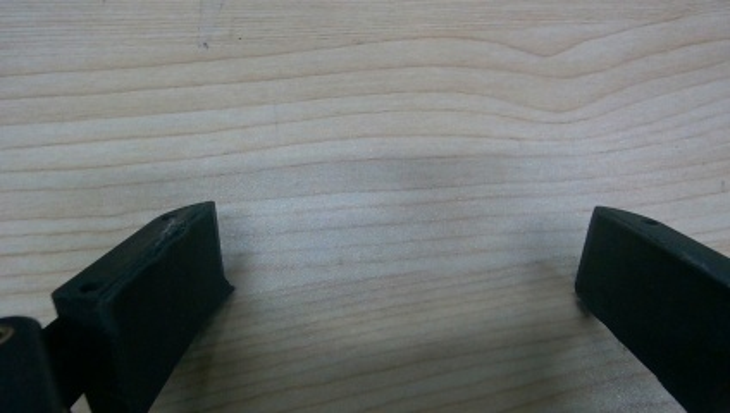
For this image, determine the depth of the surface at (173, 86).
About 12.5 centimetres.
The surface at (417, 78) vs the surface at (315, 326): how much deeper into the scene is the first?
Around 3.4 centimetres, I think.
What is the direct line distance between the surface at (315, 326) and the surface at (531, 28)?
12.8 centimetres or so.
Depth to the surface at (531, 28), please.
The depth is 13.7 centimetres.
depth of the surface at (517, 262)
The depth is 10.0 centimetres.
